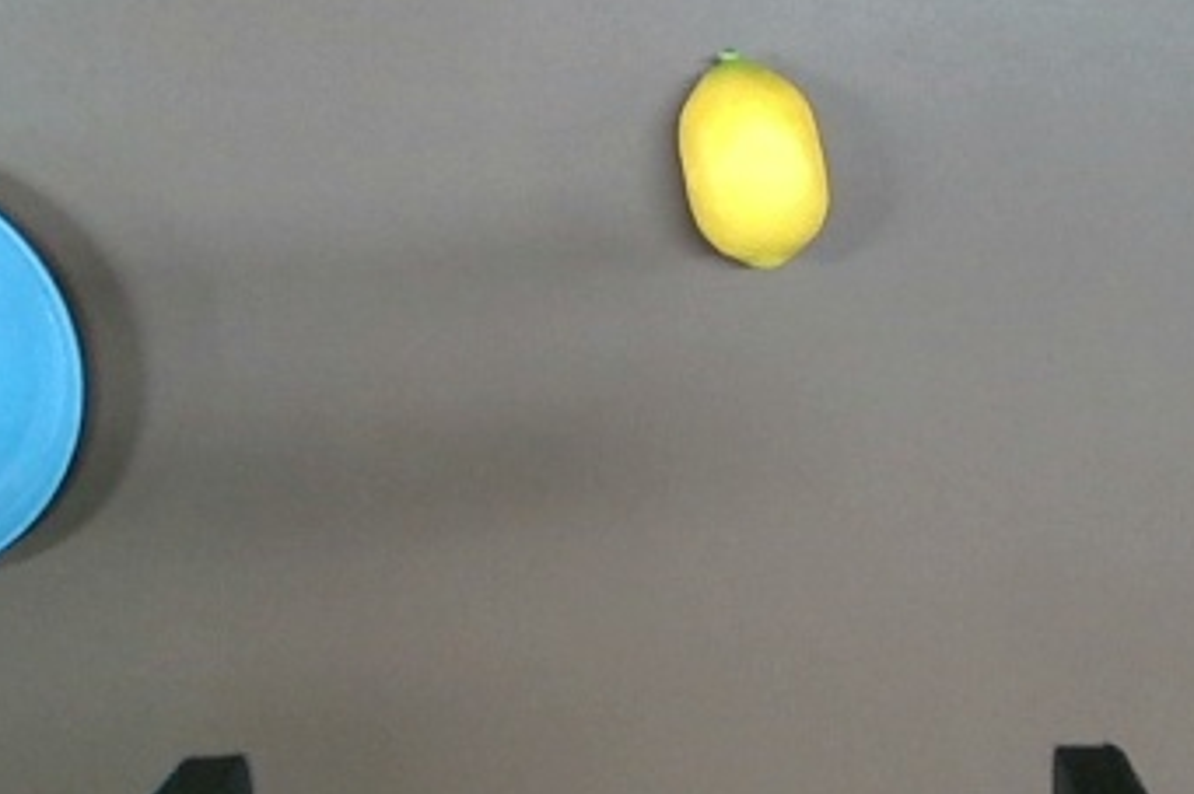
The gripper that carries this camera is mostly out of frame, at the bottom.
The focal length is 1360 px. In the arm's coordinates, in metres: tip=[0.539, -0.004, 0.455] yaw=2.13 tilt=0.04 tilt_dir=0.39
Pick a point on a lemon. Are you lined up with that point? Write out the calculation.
Lemon: pixel (751, 148)
Going straight down, the gripper lands at: (720, 249)
Gap right in the image ≈ 0.015 m
Gap up in the image ≈ 0.050 m
Image right, in the arm's axes = (cos(yaw), sin(yaw)) = (cos(2.13), sin(2.13)) = (-0.531, 0.848)
Image up, in the arm's axes = (-sin(yaw), cos(yaw)) = (-0.848, -0.531)
Move = gap right × image right + gap up × image up = 0.015 × (-0.531, 0.848) + 0.050 × (-0.848, -0.531) = (-0.050, -0.014) m
New position = tip + move = (0.539, -0.004) + (-0.050, -0.014) = (0.489, -0.018) m
Distance to move = √((-0.050)² + (-0.014)²) = 0.052 m
Lined up (within 0.02 m)? 0.052 ≥ 0.02, so no
